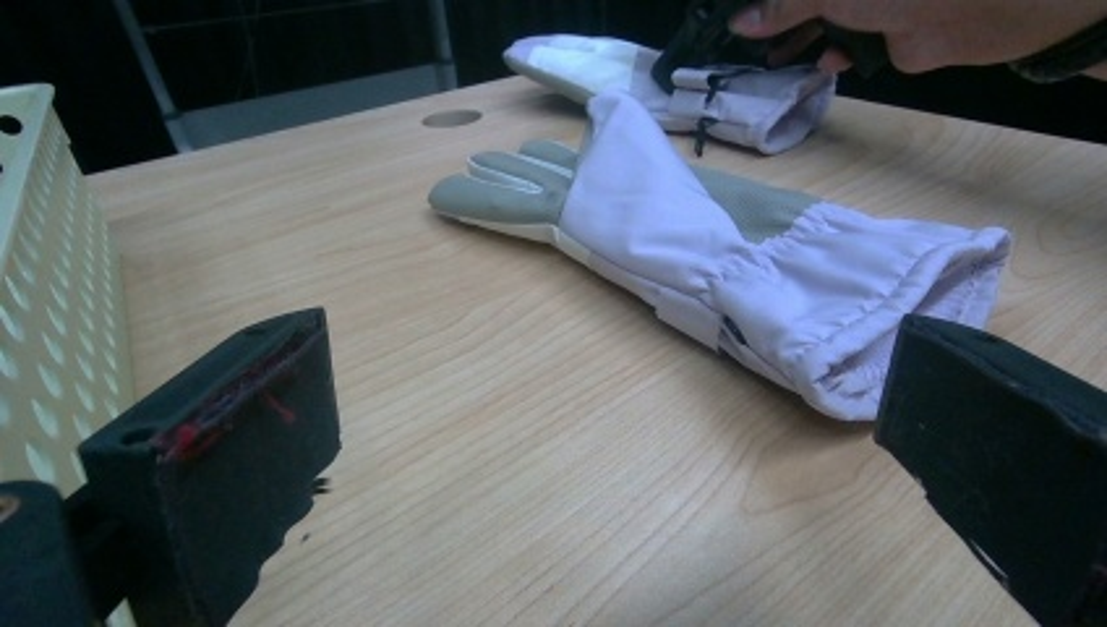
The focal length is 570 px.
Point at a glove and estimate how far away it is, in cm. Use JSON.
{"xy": [755, 108], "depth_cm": 35.3}
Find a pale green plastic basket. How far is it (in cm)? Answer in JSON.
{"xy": [66, 390], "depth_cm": 13.4}
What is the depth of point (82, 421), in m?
0.137
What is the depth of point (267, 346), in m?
0.075
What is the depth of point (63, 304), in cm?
16.0
